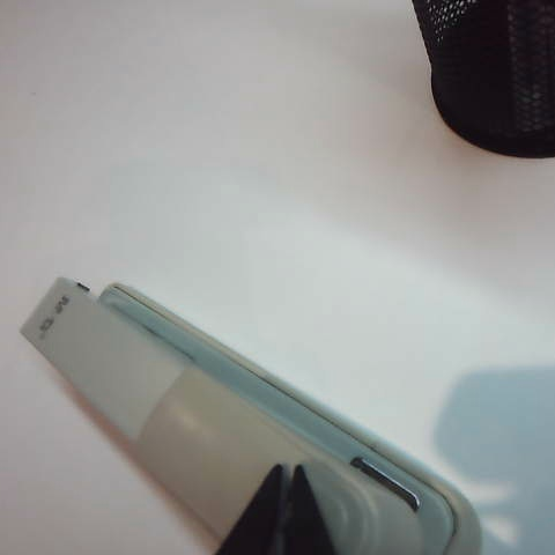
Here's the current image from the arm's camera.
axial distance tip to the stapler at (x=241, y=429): 2.0 cm.
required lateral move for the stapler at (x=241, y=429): Left.
